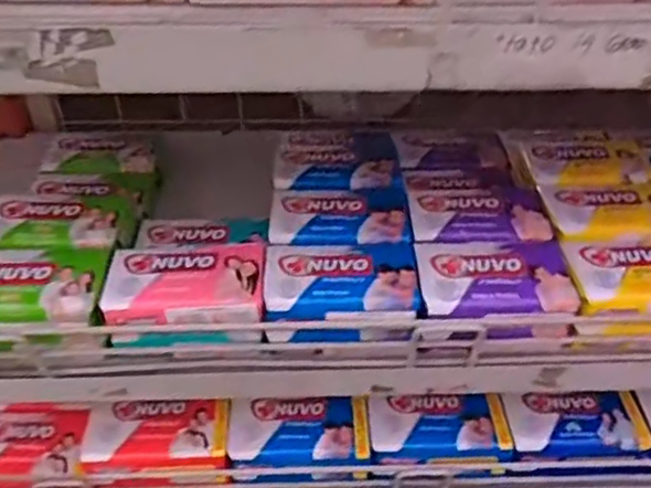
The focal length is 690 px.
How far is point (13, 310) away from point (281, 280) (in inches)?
5.45

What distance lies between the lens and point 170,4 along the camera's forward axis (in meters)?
0.256

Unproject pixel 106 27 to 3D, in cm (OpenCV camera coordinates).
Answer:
(-8.0, -8.0, 25.2)

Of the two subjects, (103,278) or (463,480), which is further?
(463,480)

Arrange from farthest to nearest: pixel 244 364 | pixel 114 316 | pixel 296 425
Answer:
1. pixel 296 425
2. pixel 244 364
3. pixel 114 316

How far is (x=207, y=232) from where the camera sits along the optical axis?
1.404 ft

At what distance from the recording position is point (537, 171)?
0.441m

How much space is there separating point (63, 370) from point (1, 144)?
0.237m

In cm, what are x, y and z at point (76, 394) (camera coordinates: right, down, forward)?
(-14.3, 8.7, 39.5)

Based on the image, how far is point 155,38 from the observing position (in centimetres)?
25.9

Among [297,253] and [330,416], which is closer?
[297,253]

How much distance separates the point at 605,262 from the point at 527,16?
0.173 meters

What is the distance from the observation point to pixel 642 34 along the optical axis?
258mm

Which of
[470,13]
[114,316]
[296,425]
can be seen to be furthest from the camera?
[296,425]

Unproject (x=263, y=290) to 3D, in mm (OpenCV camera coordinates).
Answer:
(-33, 25, 359)

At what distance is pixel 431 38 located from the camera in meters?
0.257

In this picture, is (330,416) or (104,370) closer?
(104,370)

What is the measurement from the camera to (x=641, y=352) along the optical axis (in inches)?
15.12

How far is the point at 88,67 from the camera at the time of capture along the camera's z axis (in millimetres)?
262

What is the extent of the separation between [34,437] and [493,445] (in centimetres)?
31.8

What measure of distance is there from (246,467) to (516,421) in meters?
0.187

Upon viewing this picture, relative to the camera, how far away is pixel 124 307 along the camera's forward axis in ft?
1.158

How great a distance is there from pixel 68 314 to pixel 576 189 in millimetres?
304
